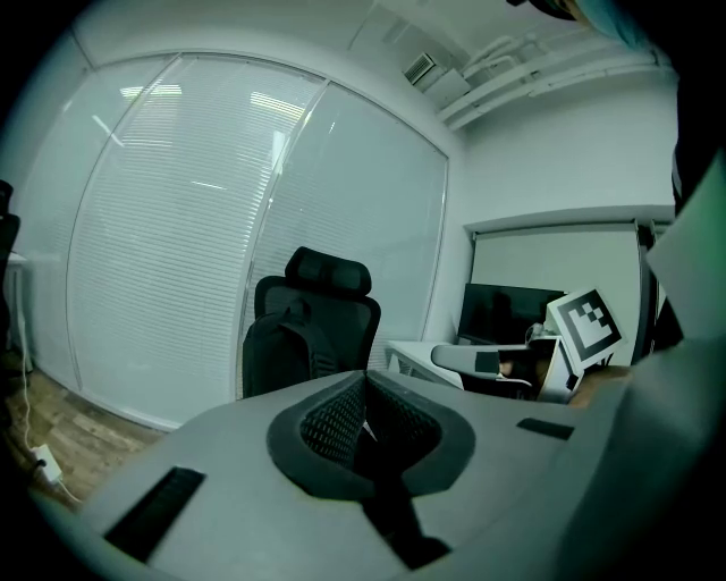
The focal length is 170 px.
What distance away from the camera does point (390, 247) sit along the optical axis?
3.494 ft

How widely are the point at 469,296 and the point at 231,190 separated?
4.951ft

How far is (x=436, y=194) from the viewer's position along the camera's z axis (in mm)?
1239

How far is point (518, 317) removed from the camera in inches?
29.50

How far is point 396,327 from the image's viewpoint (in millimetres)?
1139

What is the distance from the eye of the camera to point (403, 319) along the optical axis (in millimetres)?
1158

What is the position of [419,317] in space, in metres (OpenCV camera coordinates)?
(0.411, 0.205, 1.229)

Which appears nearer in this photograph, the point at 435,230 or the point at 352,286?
the point at 352,286

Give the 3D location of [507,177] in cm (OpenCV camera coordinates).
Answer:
(122.8, -95.8, 104.9)

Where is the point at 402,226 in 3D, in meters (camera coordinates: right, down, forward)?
(0.257, -0.424, 1.095)

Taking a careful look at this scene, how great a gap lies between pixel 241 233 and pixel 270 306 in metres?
0.39

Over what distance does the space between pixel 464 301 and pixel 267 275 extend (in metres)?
1.23

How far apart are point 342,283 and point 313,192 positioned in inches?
20.36

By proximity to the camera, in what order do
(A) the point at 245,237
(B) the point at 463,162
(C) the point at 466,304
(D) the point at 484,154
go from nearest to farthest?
1. (A) the point at 245,237
2. (C) the point at 466,304
3. (D) the point at 484,154
4. (B) the point at 463,162

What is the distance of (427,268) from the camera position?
4.040ft

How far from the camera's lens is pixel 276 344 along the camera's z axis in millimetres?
417

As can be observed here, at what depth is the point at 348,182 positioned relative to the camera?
89.5 centimetres

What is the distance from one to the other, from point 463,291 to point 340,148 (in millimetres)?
1488

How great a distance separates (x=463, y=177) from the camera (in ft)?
4.62

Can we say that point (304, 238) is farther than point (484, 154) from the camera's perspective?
No

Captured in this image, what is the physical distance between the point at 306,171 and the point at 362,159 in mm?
375

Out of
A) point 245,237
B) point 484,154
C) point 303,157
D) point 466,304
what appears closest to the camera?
point 245,237
